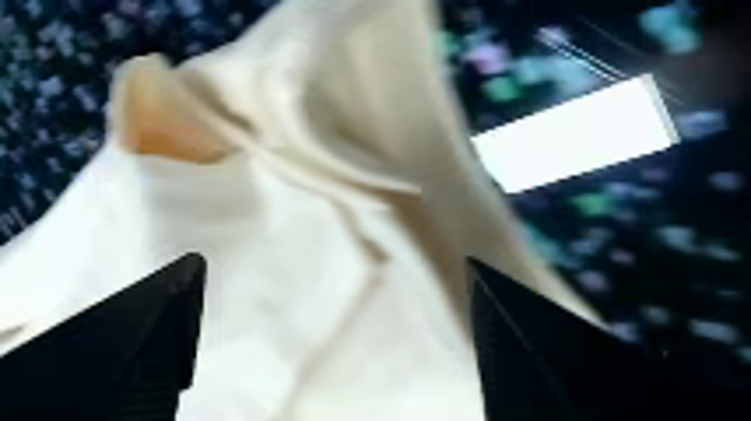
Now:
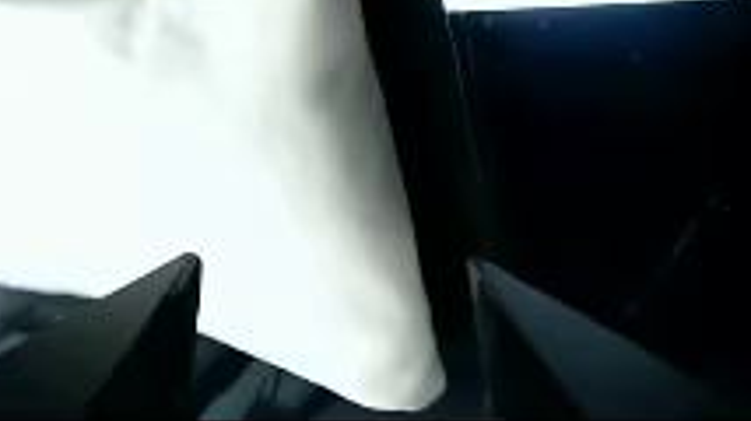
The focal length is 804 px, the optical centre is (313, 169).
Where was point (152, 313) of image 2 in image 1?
on the gripper
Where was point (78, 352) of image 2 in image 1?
on the gripper
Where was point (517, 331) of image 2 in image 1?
on the gripper
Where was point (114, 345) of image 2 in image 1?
on the gripper
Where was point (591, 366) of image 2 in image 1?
on the gripper
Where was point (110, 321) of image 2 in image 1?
on the gripper
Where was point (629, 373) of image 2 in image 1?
on the gripper
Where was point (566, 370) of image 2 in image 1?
on the gripper
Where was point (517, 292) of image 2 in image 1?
on the gripper
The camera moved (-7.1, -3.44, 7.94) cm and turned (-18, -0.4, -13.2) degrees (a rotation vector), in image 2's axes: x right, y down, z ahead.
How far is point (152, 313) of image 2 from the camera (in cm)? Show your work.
Same point in image 1: it moves with the camera, so can't triangulate
Estimated depth: about 13.2 cm
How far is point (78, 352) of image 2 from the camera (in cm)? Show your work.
Same point in image 1: it moves with the camera, so can't triangulate
Estimated depth: about 11.3 cm
